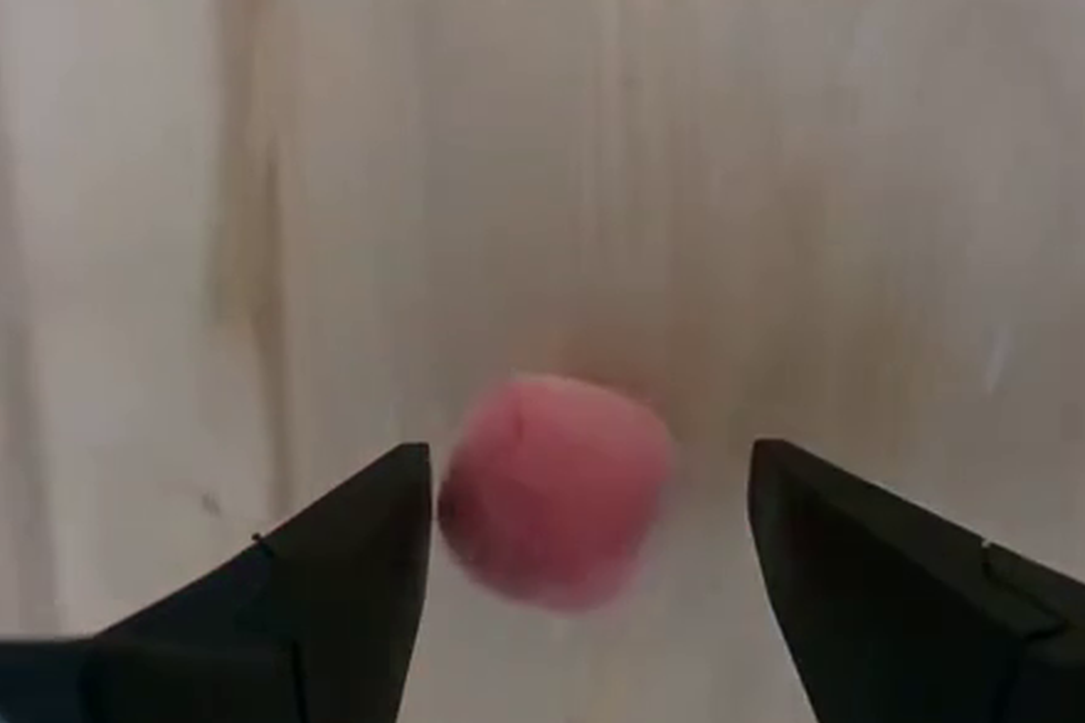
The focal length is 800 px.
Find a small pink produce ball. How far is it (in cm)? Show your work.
Location: (560, 467)
Opposite edges: (517, 599), (588, 384)
Size in pixels = √((588 − 517)² + (599 − 384)²) = 226 px
True size ≈ 3.2 cm
Distance from the camera = focal length × true size ÷ size in pixels = 800 × 3.2 ÷ 226 = 11.3 cm
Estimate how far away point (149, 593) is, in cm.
14.3
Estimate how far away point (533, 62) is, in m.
0.113
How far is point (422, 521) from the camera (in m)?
0.096
